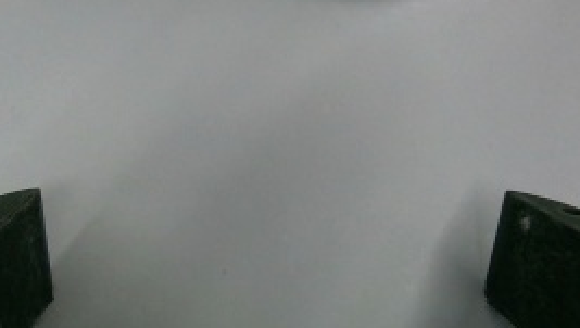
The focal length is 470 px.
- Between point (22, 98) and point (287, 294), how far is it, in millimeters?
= 78
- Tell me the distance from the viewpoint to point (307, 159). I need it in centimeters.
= 11.1
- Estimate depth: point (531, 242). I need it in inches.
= 3.3
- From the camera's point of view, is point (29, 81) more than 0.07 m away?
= yep
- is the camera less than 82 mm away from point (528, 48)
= nope
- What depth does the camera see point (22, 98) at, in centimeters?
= 10.8
